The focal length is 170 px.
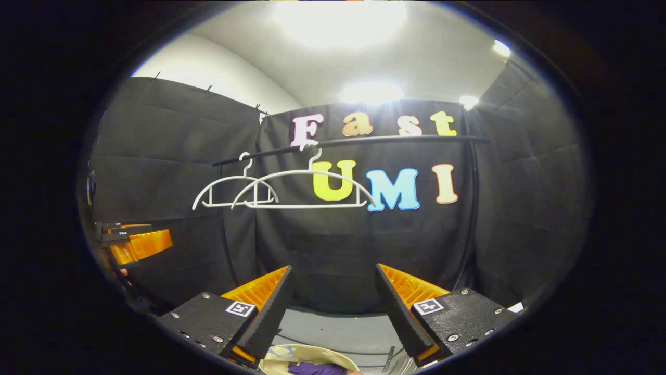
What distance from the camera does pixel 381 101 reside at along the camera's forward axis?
3.671 ft

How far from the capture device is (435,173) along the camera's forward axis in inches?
37.84

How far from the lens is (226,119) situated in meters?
0.970

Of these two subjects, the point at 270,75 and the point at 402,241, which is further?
the point at 270,75

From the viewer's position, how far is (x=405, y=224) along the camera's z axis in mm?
981

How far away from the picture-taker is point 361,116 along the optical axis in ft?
3.725

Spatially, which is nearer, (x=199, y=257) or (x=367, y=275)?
(x=199, y=257)

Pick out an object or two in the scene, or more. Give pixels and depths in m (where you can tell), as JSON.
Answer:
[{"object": "pale round hamper", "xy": [312, 355]}, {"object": "black rail", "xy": [354, 140], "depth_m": 0.383}]

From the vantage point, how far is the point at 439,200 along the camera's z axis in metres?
0.939

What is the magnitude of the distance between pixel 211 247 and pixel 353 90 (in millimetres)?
3150

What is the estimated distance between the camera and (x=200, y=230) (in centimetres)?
70.8

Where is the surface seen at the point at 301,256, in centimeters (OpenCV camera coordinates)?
(-22.6, 50.5, 105.0)

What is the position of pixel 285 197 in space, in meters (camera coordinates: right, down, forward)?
(-0.355, 0.052, 1.194)

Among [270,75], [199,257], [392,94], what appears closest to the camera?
[199,257]

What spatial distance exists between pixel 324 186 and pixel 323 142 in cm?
72.8

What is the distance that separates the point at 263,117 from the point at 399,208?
4.827 ft

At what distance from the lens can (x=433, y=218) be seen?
944 mm

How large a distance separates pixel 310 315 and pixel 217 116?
6.106 ft
